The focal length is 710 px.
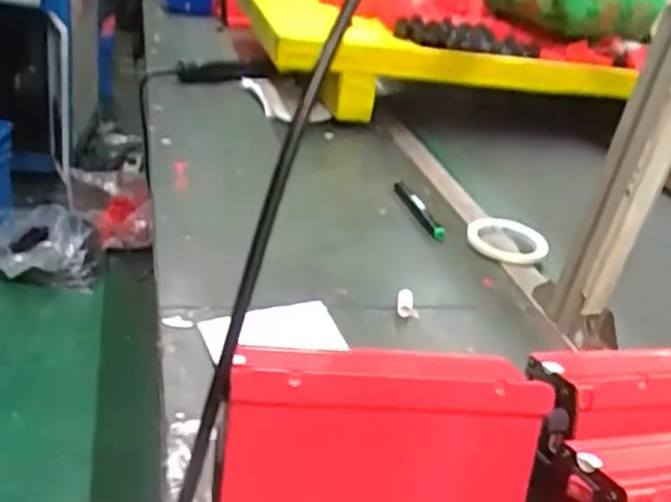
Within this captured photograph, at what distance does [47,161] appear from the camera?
186.6cm

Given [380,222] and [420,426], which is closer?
[420,426]

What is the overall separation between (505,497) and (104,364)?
142.2 centimetres

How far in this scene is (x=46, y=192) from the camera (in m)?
1.933

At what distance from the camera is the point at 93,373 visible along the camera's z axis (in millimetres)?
1660

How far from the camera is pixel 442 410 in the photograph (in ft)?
1.239

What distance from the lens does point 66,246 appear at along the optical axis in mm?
1715

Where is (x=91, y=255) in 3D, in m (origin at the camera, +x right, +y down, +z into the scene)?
(-0.612, 0.010, 1.788)

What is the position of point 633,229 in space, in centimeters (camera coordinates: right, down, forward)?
(26.7, -1.9, 63.8)

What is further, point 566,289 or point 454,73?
point 454,73

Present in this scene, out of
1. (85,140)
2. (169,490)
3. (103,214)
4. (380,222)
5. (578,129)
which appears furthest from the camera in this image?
(85,140)

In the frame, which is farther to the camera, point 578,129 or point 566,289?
point 578,129

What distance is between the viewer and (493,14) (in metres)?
1.347

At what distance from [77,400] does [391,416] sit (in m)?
1.424

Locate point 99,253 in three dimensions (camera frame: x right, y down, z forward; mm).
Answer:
(-597, 6, 1800)

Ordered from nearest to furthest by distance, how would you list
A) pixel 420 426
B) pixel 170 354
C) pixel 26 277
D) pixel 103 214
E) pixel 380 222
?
pixel 420 426
pixel 170 354
pixel 380 222
pixel 26 277
pixel 103 214

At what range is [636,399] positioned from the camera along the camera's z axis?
39.6cm

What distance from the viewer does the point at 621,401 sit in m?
0.393

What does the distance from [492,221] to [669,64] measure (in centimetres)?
35.1

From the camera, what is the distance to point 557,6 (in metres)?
1.279

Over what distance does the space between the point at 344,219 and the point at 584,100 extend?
59.4 centimetres

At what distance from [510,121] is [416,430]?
37.61 inches

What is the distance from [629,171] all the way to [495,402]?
33.1 centimetres
